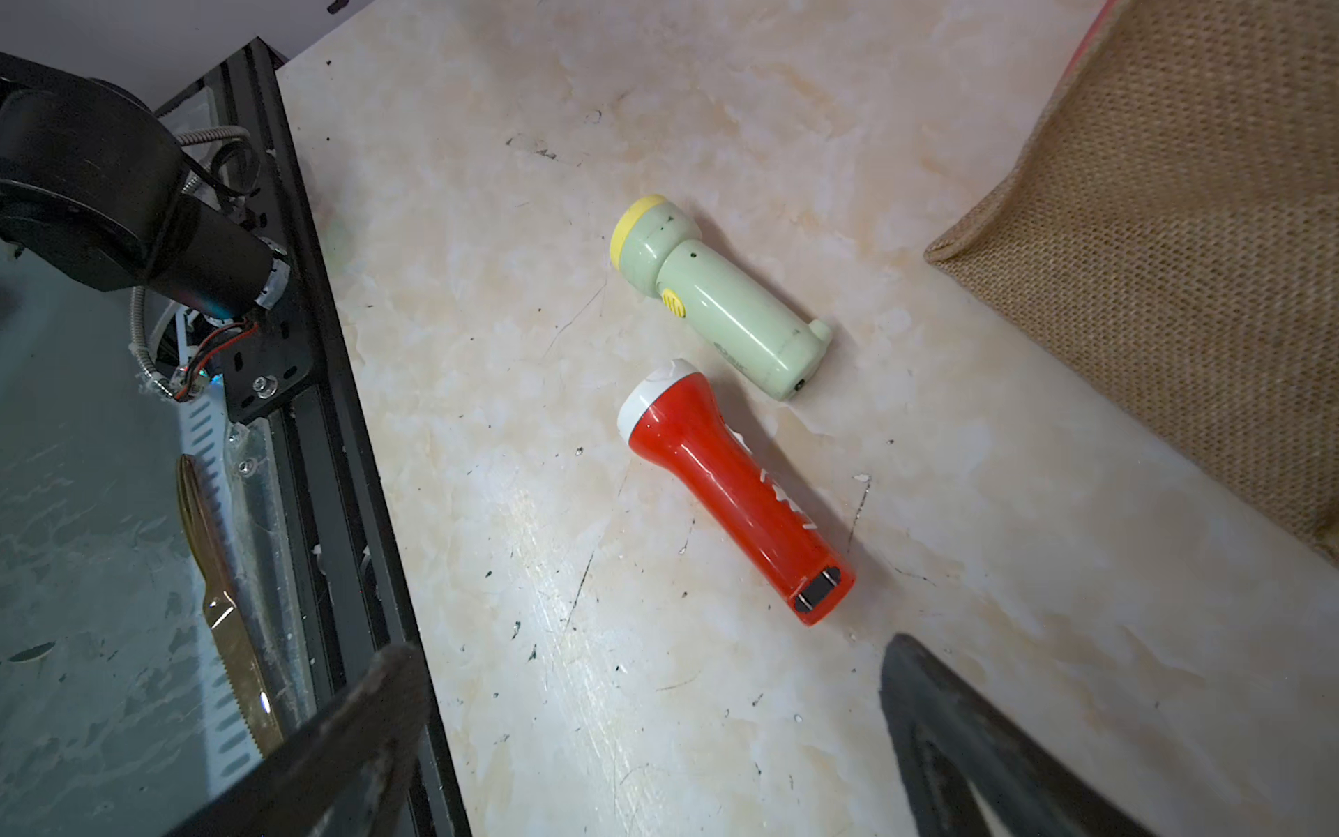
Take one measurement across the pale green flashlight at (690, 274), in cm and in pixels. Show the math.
Physical size ≈ 12.1 cm
Edge pixels: (621, 219), (813, 372)
Size in pixels = √((813 - 621)² + (372 - 219)²) = 246 px
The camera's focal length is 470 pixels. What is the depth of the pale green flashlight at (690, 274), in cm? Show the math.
Depth = focal length · physical size / size in pixels = 470 · 12.1 / 246 = 23.1 cm
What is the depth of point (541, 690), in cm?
22.7
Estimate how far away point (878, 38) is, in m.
0.294
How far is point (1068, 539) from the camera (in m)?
0.196
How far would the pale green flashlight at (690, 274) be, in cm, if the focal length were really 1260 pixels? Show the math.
Depth = focal length · physical size / size in pixels = 1260 · 12.1 / 246 = 62.0 cm
